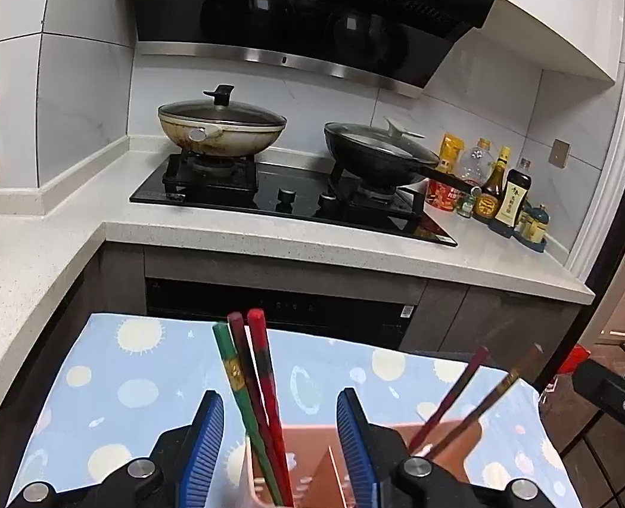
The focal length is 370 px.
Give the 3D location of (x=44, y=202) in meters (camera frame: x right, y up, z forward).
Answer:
(-0.497, 0.116, 0.553)

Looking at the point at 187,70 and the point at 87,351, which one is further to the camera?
the point at 187,70

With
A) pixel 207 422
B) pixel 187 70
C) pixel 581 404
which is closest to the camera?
pixel 207 422

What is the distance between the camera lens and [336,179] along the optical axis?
1051 mm

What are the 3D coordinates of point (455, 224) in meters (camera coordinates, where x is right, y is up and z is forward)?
(0.435, 0.098, 1.059)

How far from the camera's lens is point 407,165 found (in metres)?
0.846

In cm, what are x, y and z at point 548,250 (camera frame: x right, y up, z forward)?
(83.8, 3.9, 111.0)

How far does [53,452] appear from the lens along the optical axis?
10.00 inches

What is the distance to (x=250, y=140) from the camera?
31.41 inches

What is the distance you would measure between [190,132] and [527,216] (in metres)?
1.066

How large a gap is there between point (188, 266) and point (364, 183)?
1.738ft

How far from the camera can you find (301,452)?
22.8 centimetres

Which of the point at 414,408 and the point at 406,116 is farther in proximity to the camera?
the point at 406,116

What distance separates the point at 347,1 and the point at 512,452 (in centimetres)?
105.8

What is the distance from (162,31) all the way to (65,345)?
0.896m

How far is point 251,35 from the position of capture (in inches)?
36.07

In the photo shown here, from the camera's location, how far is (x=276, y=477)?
0.682ft

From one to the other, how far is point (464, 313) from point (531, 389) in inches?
12.60

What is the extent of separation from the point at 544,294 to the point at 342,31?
2.979 ft

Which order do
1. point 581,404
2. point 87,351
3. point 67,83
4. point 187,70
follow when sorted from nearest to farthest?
point 87,351
point 67,83
point 187,70
point 581,404

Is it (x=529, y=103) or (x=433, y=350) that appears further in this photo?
(x=529, y=103)

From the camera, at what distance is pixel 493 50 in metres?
1.096

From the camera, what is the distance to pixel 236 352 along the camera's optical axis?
186 mm
